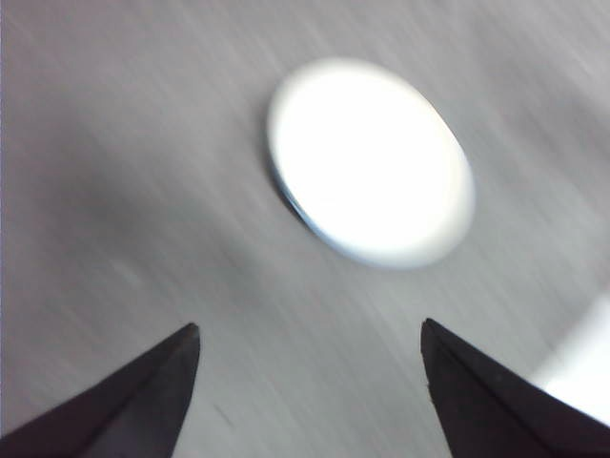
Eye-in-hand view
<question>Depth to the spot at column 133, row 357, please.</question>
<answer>About 32.1 centimetres.</answer>
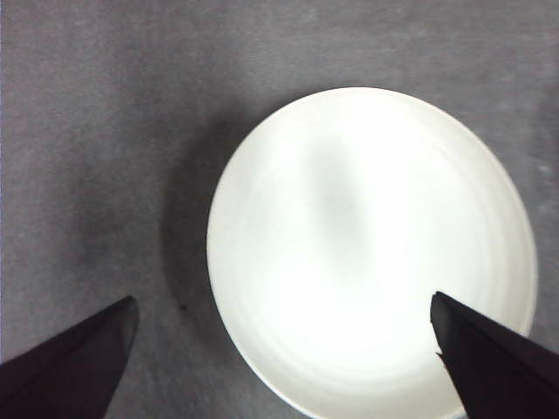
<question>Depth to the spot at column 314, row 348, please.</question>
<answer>About 23.9 centimetres.</answer>
